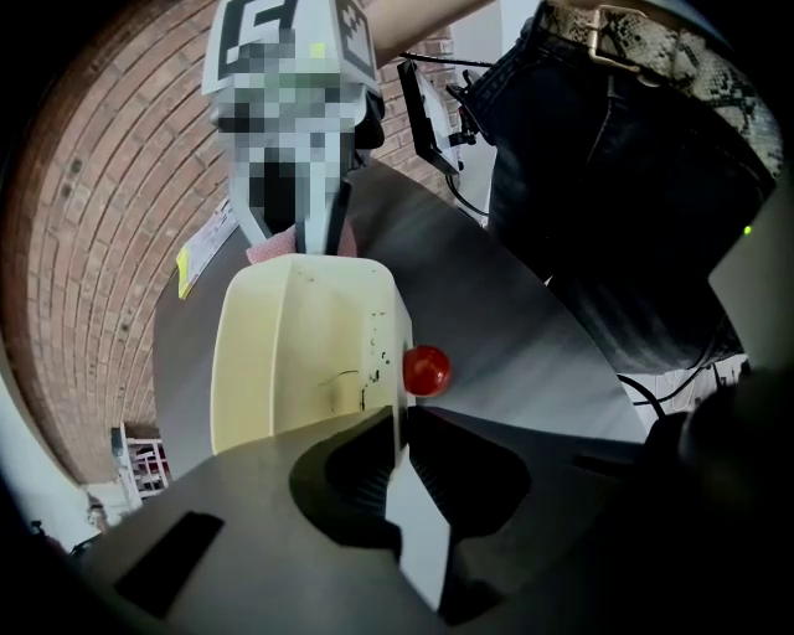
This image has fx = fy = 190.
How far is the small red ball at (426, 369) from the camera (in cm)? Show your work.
Physical span: about 3.1 cm
Edge pixels: (426, 346), (426, 396)
Apparent span = 396 - 346 = 50 px
Depth = focal length * physical span / apparent span = 190 * 3.1 / 50 = 11.8 cm
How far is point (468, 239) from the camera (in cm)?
19.1
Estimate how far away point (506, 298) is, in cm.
16.6
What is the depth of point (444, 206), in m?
0.212
